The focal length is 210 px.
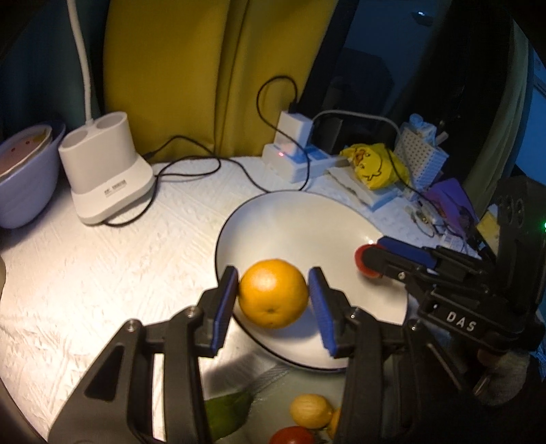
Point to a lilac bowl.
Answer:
(24,178)

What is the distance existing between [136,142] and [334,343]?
0.948ft

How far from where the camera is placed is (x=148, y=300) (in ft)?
0.42

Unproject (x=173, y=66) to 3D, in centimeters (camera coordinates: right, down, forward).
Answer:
(-10.6, -16.7, 16.0)

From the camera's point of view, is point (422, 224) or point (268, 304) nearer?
point (268, 304)

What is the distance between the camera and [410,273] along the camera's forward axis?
0.11 metres

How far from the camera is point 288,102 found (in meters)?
0.26

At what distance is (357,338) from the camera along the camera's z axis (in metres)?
0.06

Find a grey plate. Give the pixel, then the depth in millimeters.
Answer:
[280,393], 105 millimeters

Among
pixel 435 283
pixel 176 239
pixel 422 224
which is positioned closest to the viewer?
pixel 435 283

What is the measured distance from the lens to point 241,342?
0.13m

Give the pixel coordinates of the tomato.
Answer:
(359, 259)

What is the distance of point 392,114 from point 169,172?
57.8 cm

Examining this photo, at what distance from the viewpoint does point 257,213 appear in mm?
195

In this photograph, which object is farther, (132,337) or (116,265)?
(116,265)

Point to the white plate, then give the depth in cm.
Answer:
(300, 219), 21.9 cm

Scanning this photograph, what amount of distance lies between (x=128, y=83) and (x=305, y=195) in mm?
243

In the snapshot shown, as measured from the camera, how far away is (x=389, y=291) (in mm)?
169

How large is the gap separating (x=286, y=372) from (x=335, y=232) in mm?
151

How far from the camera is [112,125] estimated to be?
16.1cm

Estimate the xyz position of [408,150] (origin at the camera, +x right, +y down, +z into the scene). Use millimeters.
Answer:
(292, -150, 355)
